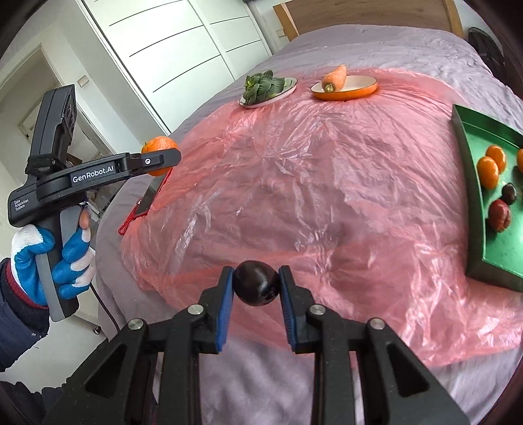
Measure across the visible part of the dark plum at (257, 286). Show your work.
True size ≈ 2.6 cm
Endpoints: (257, 260), (257, 306)
Size in the image = 306 - 260 = 46 px
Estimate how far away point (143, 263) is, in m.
0.28
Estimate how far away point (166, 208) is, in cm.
35.4
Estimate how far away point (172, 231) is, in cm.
29.5
